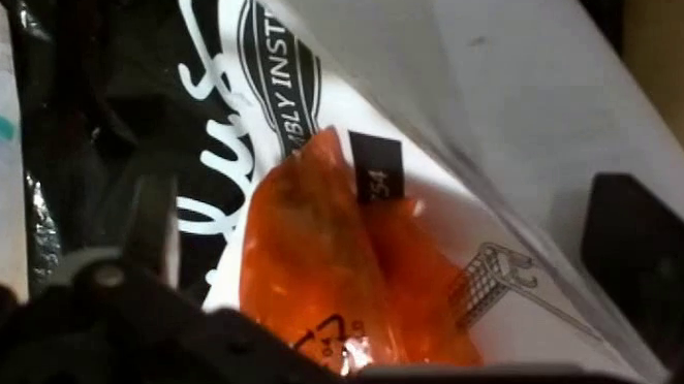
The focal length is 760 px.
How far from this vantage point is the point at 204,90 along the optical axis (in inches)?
10.64

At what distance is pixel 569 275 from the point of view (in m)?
0.181

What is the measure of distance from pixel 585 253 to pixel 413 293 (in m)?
0.061

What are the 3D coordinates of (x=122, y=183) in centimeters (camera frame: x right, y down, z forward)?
(-9.3, -0.3, 31.2)

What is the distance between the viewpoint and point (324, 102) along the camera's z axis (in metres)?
0.236

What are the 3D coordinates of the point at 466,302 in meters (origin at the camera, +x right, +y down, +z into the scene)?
(0.034, 0.031, 0.222)

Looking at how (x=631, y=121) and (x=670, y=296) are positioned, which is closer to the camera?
(x=670, y=296)

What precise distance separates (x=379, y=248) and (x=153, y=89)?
0.121 metres

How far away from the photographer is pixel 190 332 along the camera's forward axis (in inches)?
3.72

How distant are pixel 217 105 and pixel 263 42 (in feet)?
0.119

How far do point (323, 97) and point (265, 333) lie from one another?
0.147 meters

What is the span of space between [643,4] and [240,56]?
12.2 cm

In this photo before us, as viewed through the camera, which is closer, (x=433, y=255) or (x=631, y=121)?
(x=631, y=121)

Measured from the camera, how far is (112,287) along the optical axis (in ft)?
0.360

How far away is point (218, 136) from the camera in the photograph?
27.2 cm

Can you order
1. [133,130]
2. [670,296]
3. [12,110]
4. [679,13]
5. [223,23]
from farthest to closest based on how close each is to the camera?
[12,110] > [133,130] > [223,23] > [679,13] > [670,296]

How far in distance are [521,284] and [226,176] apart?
4.44 inches

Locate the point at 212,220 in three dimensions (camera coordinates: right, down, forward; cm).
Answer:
(-4.9, 1.1, 28.4)

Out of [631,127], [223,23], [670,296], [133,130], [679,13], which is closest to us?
[670,296]

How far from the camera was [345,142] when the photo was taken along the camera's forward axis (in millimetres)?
234

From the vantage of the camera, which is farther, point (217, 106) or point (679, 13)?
point (217, 106)

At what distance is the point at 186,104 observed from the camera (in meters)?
0.279

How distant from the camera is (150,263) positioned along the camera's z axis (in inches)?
4.88
